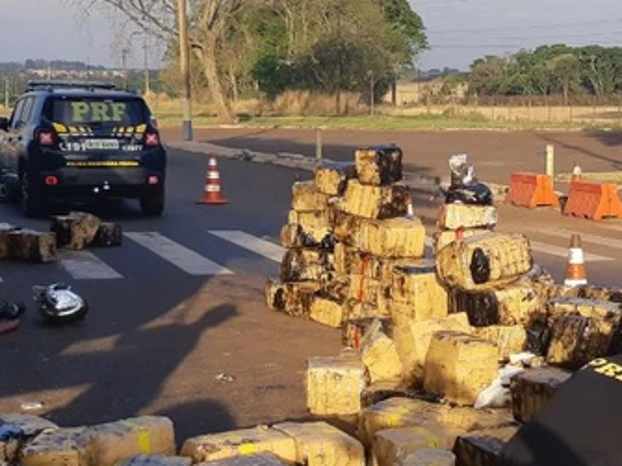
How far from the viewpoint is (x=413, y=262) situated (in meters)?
10.6

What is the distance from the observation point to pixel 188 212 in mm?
21491

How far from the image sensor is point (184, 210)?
71.5 ft

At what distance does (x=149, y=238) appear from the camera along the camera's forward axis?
18039 mm

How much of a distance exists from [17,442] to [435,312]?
3607mm

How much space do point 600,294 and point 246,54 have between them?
2532 inches

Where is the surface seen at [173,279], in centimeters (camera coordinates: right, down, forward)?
(-144, 50, 1446)

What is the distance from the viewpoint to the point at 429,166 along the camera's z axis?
32.6 meters

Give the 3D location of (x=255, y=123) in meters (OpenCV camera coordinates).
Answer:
(-2.35, -4.74, 59.20)

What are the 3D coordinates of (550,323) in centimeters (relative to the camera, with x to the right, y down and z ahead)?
(133, 50, 732)

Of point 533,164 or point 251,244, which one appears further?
point 533,164

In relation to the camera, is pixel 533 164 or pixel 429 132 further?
pixel 429 132

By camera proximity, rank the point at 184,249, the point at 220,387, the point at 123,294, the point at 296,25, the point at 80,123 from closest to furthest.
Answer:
the point at 220,387 → the point at 123,294 → the point at 184,249 → the point at 80,123 → the point at 296,25

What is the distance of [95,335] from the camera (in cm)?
1147

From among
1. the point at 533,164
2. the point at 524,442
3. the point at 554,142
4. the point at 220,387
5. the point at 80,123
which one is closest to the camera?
the point at 524,442

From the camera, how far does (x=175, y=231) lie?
1895cm

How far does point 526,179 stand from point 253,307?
11641mm

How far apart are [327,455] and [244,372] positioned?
10.7ft

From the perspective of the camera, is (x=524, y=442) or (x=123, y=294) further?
(x=123, y=294)

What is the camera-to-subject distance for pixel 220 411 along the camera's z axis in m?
8.83

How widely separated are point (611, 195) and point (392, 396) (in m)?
13.4

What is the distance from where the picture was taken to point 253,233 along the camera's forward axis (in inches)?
736

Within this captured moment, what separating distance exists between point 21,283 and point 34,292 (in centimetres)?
82
